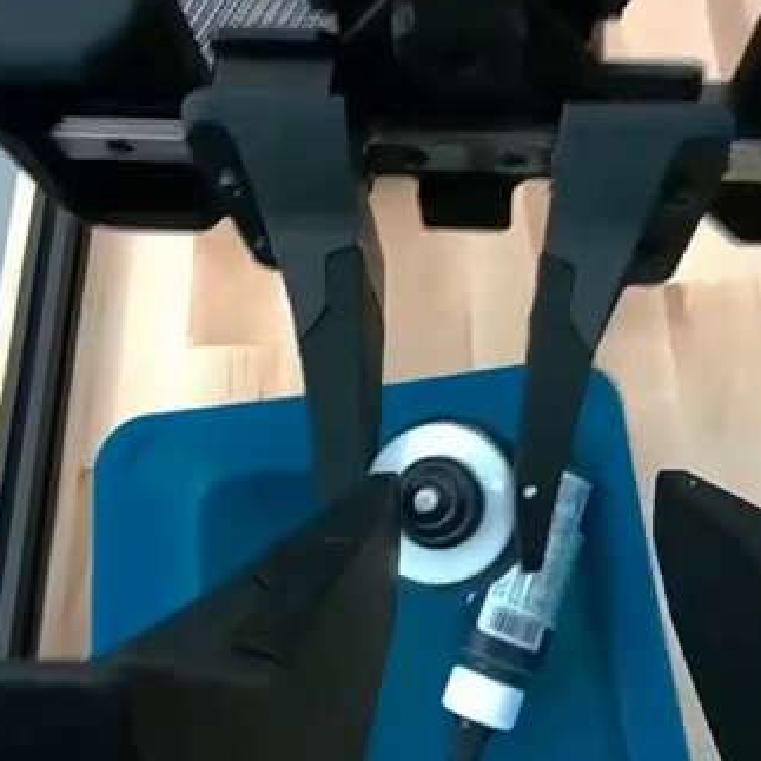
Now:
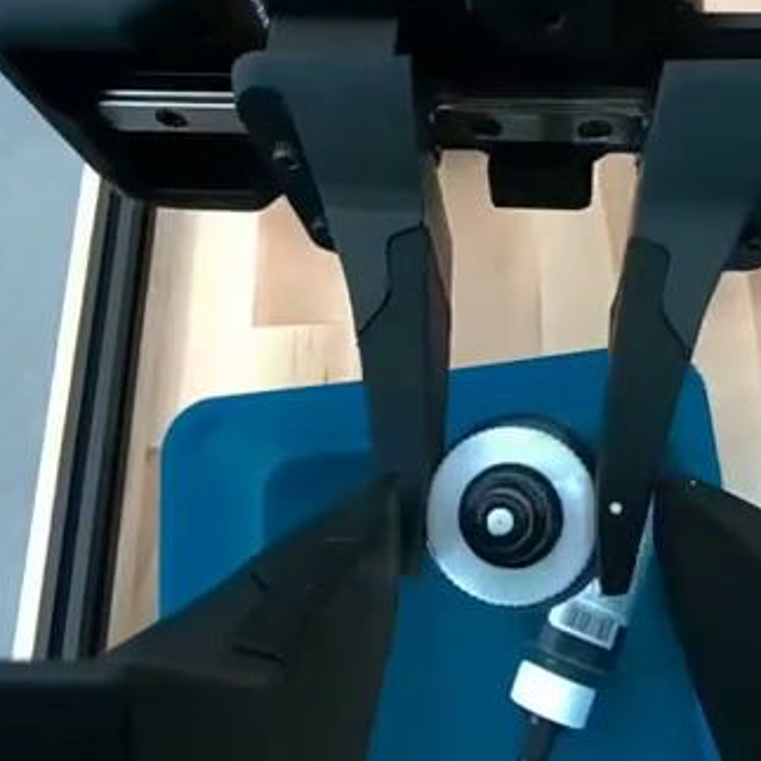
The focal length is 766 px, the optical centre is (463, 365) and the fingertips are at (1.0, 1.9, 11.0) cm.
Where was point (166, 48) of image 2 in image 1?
[116, 84]
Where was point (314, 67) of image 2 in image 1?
[257, 103]
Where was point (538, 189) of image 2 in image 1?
[464, 212]
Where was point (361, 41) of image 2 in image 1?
[300, 81]
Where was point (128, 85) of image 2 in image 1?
[79, 118]
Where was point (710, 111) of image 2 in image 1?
[606, 146]
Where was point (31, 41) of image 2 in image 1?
out of view
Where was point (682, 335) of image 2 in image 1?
[586, 341]
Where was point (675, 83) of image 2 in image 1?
[574, 122]
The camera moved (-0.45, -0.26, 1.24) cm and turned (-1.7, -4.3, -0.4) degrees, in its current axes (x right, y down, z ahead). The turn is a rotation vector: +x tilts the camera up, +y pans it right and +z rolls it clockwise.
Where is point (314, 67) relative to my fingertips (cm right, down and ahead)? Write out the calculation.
Match in image 1: (257, 103)
Lens distortion: small
Without the rotation = (257, 103) rotated by (1.7, 4.3, 0.4) degrees = (318, 81)
Shift in y = 81 - 67 = 14 px
Pixels from centre = 81 - 365 = -284 px
Depth = (focal length × move down - pixels from centre × move ahead) / shift = (766 × (-0.26) - (-284) × 1.24) / 14 = (-199.16 - (-352.16)) / 14 = 153 / 14 = 10.9 cm
Right of the camera = (x - centre x) × depth / focal length = (314 - 463) × 10.9 / 766 = -2.1 cm
Down from the camera = (y - centre y) × depth / focal length = (67 - 365) × 10.9 / 766 = -4.2 cm
From the fingertips = (right, down, depth) - fingertips = (-2.1, -4.2, 10.9) - (1.0, 1.9, 11.0) = (-3.1, -6.1, -0.1) cm
Would closing now pinch that exact spot? no
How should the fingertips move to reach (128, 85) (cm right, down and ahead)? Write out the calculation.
Match in image 1: (79, 118)
Lens distortion: too large to triangulate
Depth ≈ 14.3 cm
Right of the camera = (x - centre x) × depth / focal length = (128 - 463) × 14.3 / 766 = -6.3 cm
Down from the camera = (y - centre y) × depth / focal length = (85 - 365) × 14.3 / 766 = -5.2 cm
From the fingertips = (right, down, depth) - fingertips = (-6.3, -5.2, 14.3) - (1.0, 1.9, 11.0) = (-7.3, -7.1, 3.3) cm
Would closing now pinch that exact spot? no
